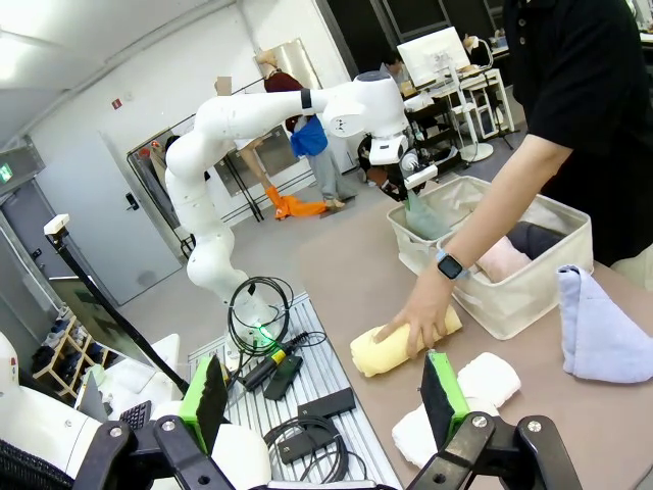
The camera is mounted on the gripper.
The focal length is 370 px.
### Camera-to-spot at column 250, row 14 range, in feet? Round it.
12 ft

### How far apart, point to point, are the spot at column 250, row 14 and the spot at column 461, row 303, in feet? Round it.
14 ft

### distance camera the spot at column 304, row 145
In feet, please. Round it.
11 ft

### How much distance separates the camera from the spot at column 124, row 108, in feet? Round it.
12 ft

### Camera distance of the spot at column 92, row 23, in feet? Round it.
7 ft

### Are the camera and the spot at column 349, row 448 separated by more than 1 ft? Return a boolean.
true

